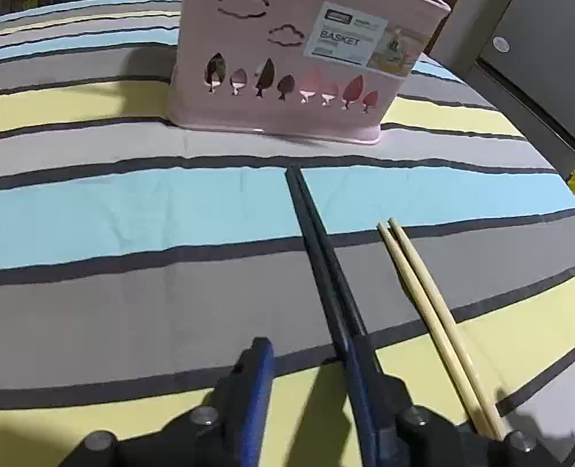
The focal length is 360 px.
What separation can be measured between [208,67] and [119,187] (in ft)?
0.264

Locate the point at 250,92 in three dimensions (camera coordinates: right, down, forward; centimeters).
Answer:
(-2.2, -8.2, 19.3)

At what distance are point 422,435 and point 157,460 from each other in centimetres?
5.9

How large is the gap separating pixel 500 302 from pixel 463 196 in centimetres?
8.0

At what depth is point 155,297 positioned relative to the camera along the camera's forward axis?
12.6cm

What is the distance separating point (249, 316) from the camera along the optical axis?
0.433 feet

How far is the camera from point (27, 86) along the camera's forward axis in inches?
7.41

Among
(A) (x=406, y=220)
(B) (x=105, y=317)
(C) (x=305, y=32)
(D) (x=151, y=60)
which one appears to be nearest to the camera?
(B) (x=105, y=317)

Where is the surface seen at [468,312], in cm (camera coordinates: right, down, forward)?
(9.1, 3.9, 15.9)

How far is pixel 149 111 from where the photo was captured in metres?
0.197

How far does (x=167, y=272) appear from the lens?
0.134 metres

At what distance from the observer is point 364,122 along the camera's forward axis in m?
0.224

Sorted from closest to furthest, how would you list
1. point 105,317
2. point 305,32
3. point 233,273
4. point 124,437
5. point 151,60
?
point 124,437 → point 105,317 → point 233,273 → point 305,32 → point 151,60

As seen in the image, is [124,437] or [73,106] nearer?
[124,437]

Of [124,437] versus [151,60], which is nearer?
[124,437]

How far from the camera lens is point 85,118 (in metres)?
0.180

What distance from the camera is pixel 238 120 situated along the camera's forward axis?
20.4 cm

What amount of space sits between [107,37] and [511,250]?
0.364 metres

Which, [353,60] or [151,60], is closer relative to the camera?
[353,60]

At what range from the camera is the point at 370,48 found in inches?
6.98

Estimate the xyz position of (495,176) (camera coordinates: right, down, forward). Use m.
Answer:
(0.166, -0.048, 0.248)

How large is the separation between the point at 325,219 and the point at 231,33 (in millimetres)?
109

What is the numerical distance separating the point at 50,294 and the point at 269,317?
0.088 m
